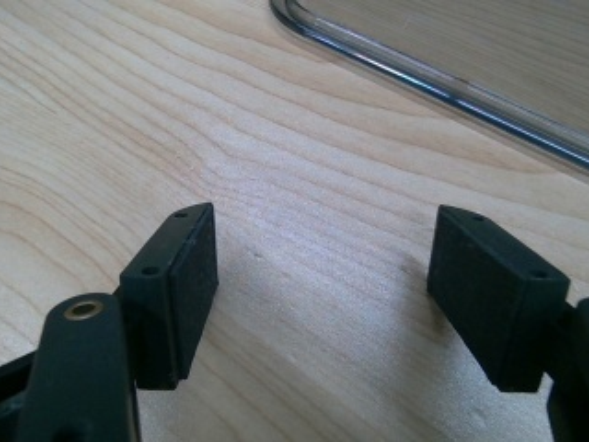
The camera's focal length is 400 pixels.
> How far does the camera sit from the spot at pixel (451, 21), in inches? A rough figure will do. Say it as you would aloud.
Six inches.
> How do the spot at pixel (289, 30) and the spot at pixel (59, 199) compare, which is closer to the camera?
The spot at pixel (59, 199).
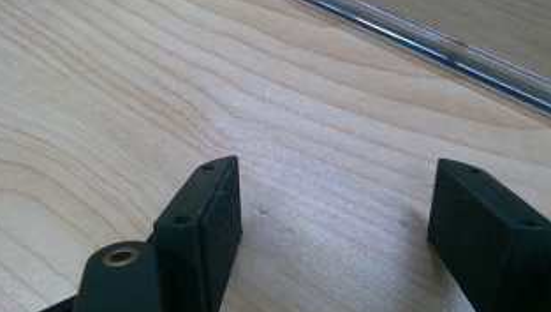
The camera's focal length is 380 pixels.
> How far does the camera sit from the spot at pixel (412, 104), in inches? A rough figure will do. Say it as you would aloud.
Five inches.
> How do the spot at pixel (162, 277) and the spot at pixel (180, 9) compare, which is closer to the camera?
The spot at pixel (162, 277).
